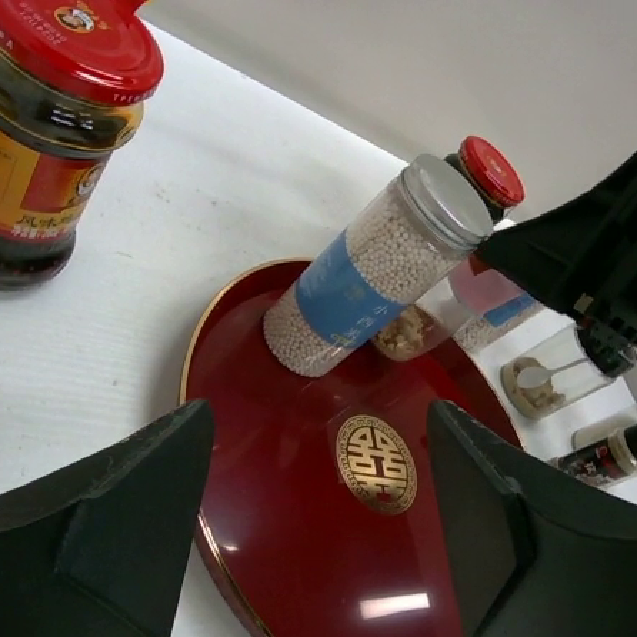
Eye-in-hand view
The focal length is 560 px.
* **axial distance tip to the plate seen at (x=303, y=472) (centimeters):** 7.3
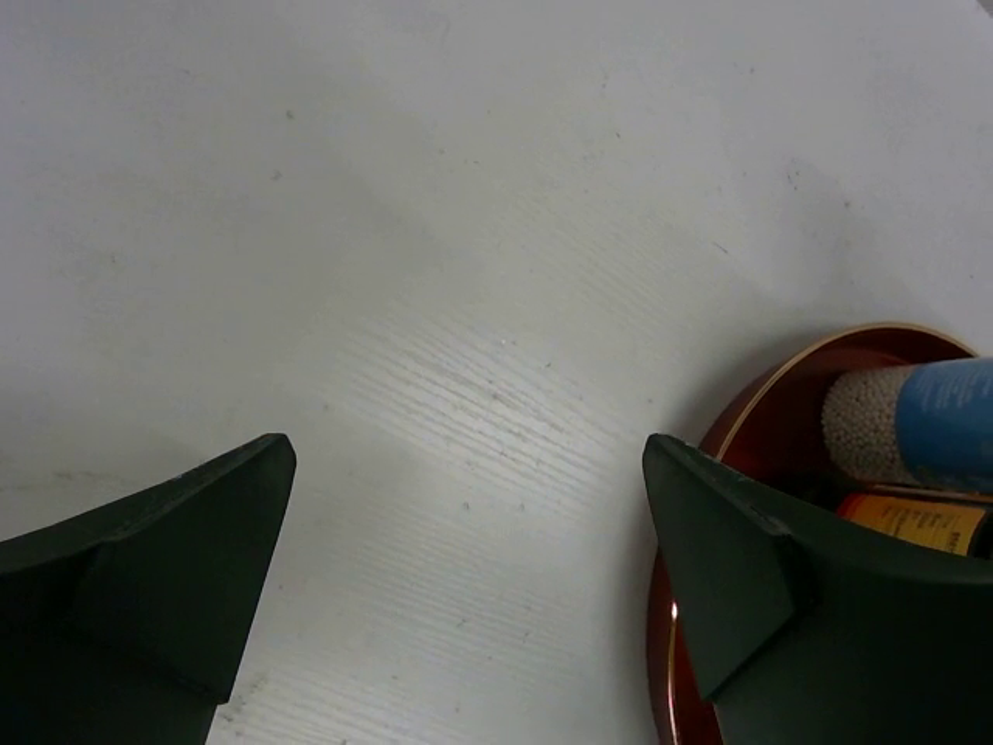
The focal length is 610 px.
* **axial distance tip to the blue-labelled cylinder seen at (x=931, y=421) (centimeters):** 7.0
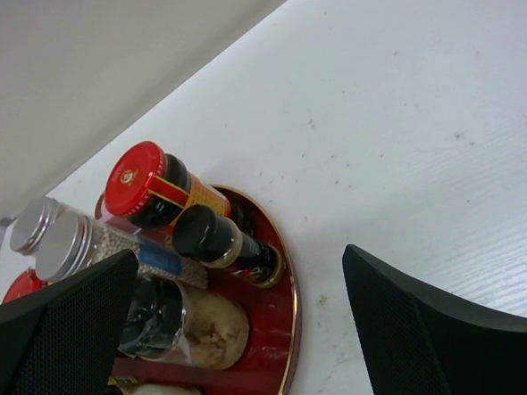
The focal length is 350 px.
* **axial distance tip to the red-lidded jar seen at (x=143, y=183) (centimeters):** 10.2
